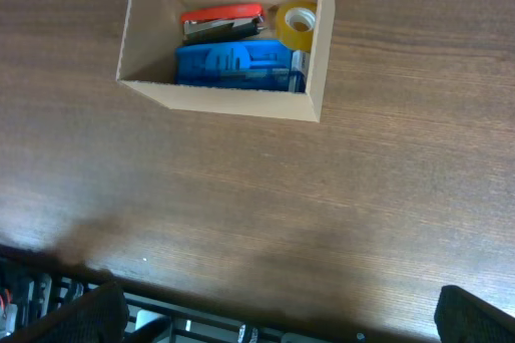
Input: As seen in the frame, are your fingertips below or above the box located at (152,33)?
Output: below
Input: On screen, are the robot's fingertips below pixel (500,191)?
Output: yes
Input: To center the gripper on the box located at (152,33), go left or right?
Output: left
